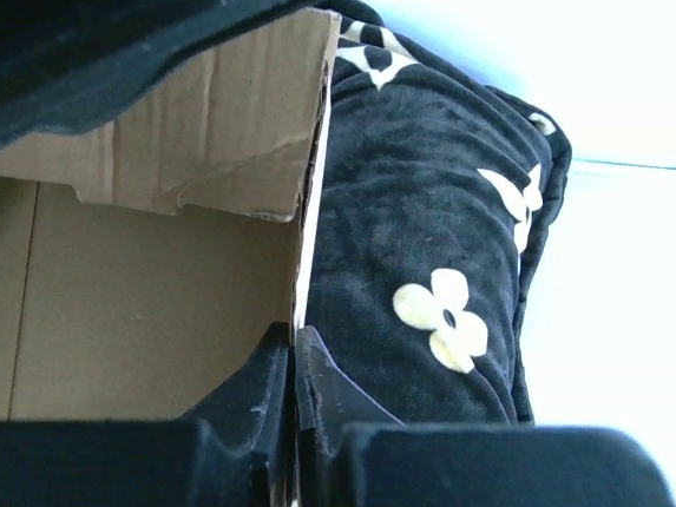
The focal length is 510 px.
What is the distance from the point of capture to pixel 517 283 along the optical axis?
23.02 inches

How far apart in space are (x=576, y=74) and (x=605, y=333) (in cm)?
33.0

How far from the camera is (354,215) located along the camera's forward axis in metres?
0.512

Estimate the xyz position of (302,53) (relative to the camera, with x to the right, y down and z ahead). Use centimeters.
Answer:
(-0.8, -4.2, 10.9)

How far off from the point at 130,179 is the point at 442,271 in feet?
1.364

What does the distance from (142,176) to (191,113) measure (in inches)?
0.84

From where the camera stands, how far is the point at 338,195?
0.522 meters

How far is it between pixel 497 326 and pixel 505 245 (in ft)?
0.293

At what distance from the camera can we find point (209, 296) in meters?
0.168

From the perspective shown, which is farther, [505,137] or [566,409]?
[566,409]

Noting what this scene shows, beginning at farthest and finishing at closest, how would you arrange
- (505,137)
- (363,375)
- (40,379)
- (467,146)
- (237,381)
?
(505,137) → (467,146) → (363,375) → (40,379) → (237,381)

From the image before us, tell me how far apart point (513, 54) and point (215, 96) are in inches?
23.90

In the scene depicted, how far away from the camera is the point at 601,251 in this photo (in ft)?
2.408

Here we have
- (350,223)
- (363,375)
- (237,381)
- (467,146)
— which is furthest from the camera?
(467,146)

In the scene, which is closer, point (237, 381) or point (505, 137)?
point (237, 381)

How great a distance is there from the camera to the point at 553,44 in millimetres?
611

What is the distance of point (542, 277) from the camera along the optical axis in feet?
2.373

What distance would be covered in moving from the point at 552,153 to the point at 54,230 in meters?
0.639

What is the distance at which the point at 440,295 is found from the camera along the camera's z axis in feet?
1.638

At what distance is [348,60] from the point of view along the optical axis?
0.581 metres

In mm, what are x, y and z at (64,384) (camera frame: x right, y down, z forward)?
(-95, 46, 167)

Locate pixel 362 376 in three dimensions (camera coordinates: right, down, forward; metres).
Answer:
(0.022, 0.115, 0.477)

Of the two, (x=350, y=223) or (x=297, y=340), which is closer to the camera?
(x=297, y=340)
